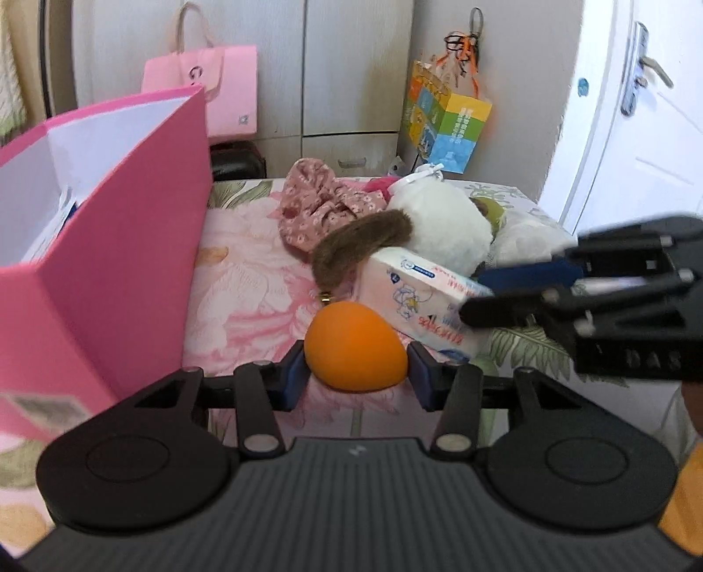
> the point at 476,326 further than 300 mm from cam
No
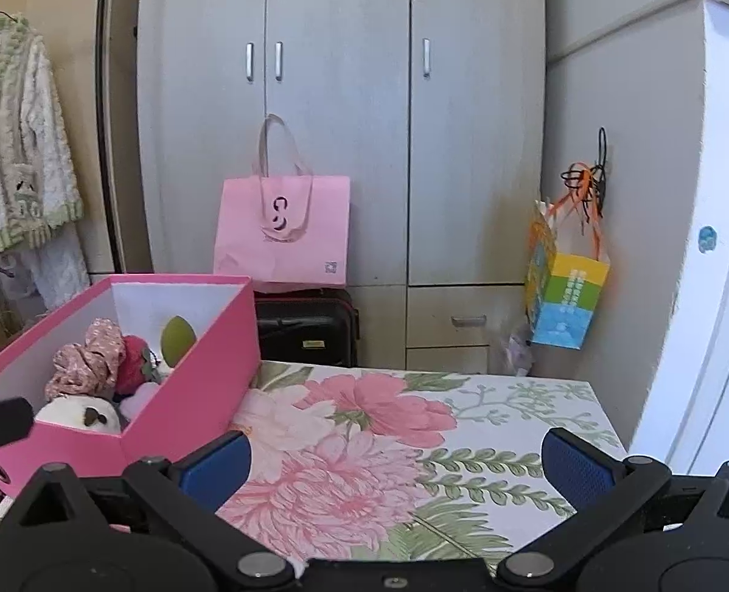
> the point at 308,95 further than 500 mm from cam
Yes
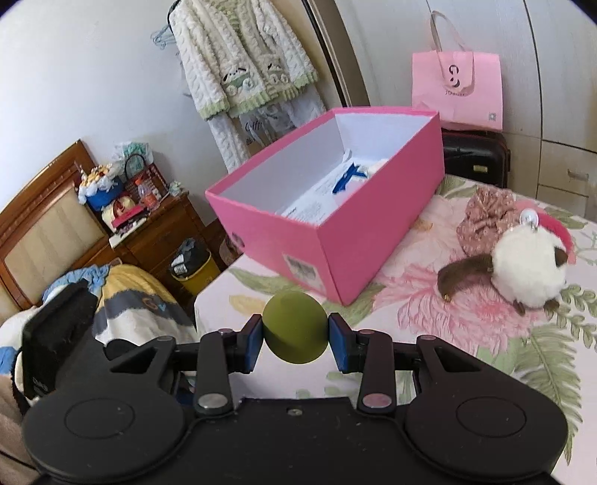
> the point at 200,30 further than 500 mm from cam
Yes
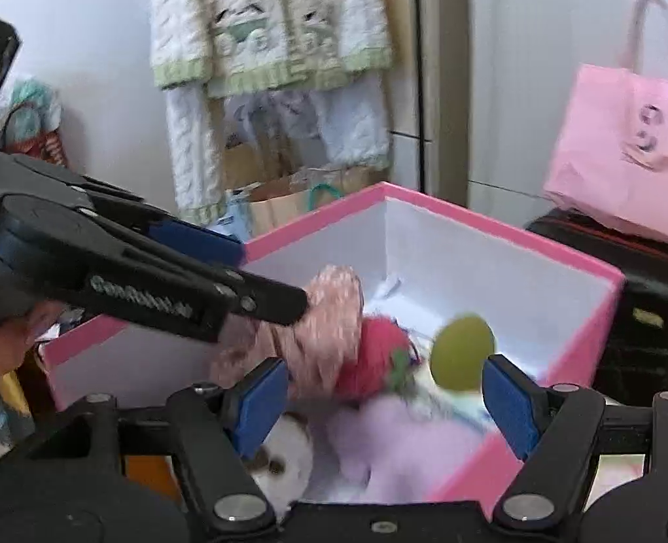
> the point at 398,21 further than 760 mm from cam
Yes
